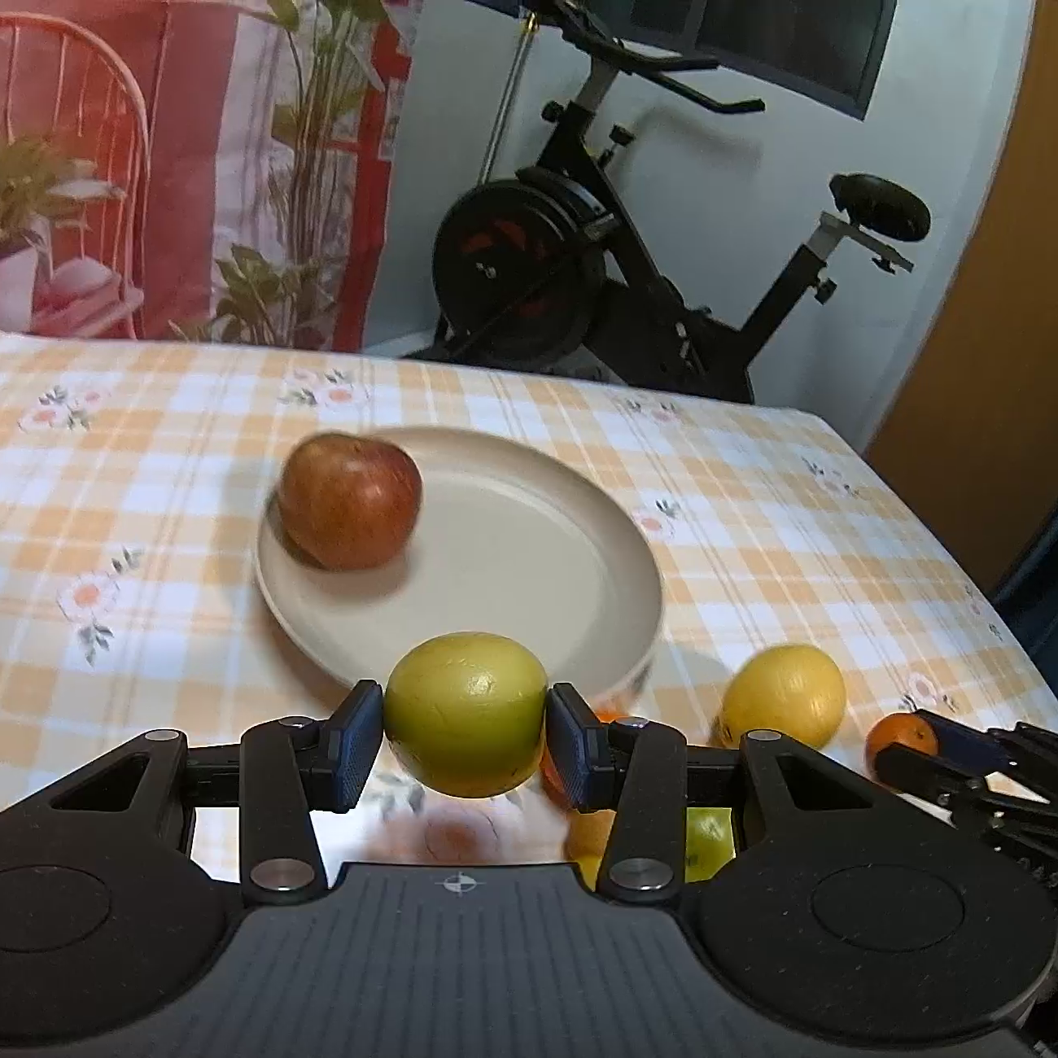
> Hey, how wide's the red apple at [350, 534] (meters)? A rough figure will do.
0.07 meters.
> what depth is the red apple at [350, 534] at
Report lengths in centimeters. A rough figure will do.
26 centimeters.
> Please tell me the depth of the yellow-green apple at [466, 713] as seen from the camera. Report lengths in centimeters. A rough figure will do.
14 centimeters.
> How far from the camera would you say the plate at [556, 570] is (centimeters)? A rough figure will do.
32 centimeters.
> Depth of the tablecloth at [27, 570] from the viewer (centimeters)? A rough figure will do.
25 centimeters.
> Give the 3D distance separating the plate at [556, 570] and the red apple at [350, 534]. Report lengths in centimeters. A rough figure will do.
12 centimeters.
